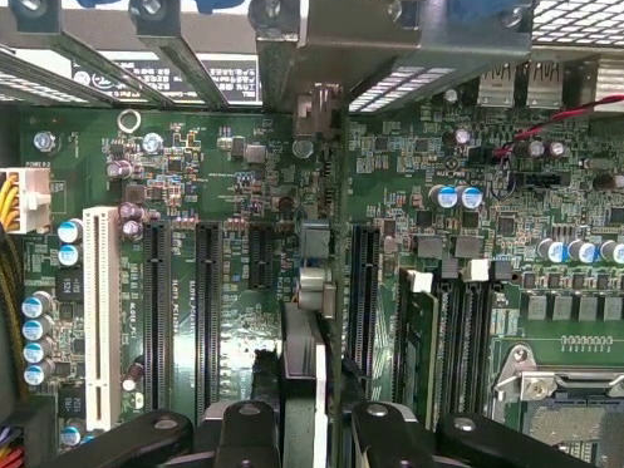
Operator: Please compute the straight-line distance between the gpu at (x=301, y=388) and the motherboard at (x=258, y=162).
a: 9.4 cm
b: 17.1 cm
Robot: a
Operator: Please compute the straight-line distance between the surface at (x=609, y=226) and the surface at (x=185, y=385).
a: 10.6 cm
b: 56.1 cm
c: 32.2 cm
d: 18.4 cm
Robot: d
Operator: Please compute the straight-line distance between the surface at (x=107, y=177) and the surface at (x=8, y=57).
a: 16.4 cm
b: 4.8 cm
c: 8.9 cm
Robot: c
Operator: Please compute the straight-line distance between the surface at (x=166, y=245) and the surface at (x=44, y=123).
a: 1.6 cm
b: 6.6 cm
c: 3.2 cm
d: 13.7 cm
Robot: b
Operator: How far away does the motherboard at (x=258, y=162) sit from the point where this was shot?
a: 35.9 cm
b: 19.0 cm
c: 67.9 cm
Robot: b
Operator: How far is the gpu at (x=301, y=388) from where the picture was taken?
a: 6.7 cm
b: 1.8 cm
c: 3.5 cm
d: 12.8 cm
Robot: d
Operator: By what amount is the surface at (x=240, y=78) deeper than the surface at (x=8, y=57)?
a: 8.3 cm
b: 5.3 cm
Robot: a
